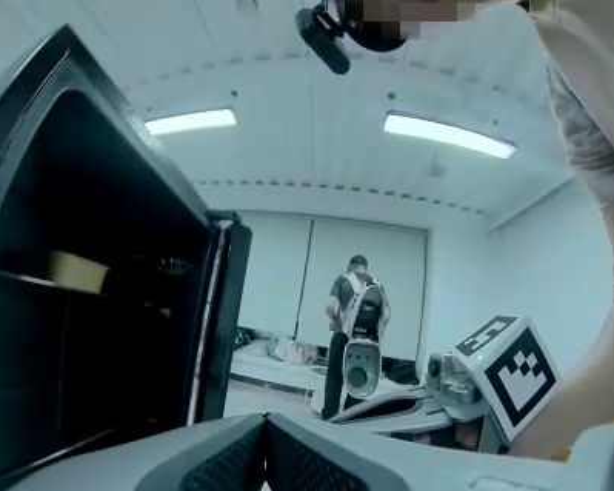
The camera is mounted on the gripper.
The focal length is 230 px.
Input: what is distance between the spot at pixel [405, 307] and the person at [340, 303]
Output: 1.93 m
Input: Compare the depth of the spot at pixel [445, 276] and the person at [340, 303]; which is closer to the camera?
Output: the person at [340, 303]
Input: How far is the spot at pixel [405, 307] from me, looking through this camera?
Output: 3.43 m
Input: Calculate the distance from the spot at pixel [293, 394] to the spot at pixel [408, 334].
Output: 1.95 m
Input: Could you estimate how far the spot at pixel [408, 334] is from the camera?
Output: 3.29 m
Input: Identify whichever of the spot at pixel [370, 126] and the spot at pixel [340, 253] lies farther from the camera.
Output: the spot at pixel [340, 253]
